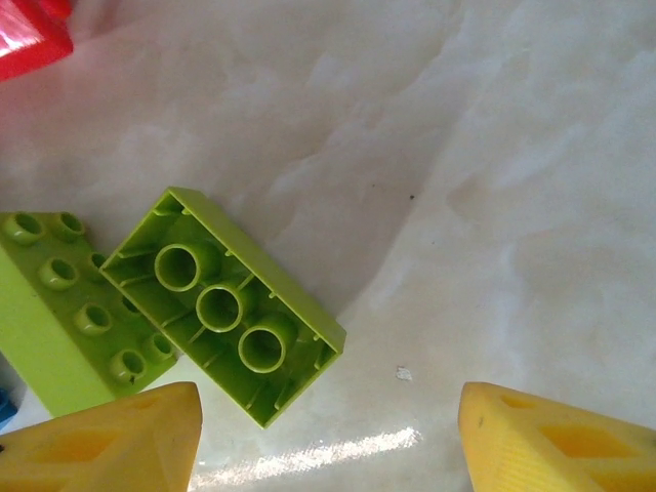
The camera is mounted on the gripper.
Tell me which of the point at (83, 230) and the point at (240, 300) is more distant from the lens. The point at (83, 230) is further away.
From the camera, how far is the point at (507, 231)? The camera is 12.0 centimeters from the point at (507, 231).
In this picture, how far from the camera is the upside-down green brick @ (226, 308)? The camera is 11.9 centimeters from the upside-down green brick @ (226, 308).
